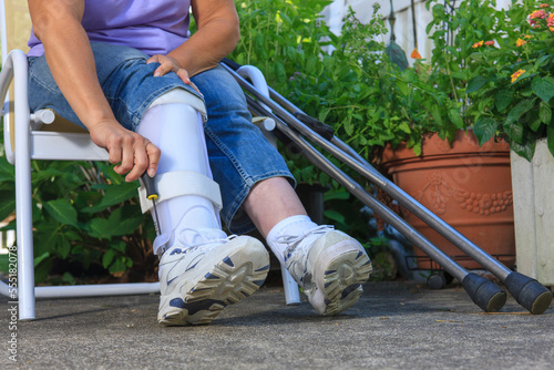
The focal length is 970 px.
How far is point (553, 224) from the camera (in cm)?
237.1
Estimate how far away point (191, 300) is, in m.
1.727
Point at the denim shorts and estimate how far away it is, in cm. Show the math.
Pixel: (222, 124)
Edge pixels: (31, 58), (293, 177)
Apparent size = sqrt((293 - 31)**2 + (177 - 58)**2) = 288 px
Physical size ~ 59.7 cm
Distance = focal length * physical size / apparent size = 970 * 59.7 / 288 = 201.1 cm
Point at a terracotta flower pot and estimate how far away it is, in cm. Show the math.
Pixel: (460, 193)
Edge pixels: (401, 145), (514, 263)
Apparent size = sqrt((514 - 401)**2 + (263 - 145)**2) = 163 px
Physical size ~ 46.8 cm
Distance = focal length * physical size / apparent size = 970 * 46.8 / 163 = 278.5 cm
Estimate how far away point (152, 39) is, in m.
2.178
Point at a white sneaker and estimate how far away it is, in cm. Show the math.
Pixel: (208, 278)
Edge pixels: (160, 304), (265, 249)
Apparent size = sqrt((265 - 160)**2 + (304 - 249)**2) = 119 px
Physical size ~ 21.0 cm
Distance = focal length * physical size / apparent size = 970 * 21.0 / 119 = 171.2 cm
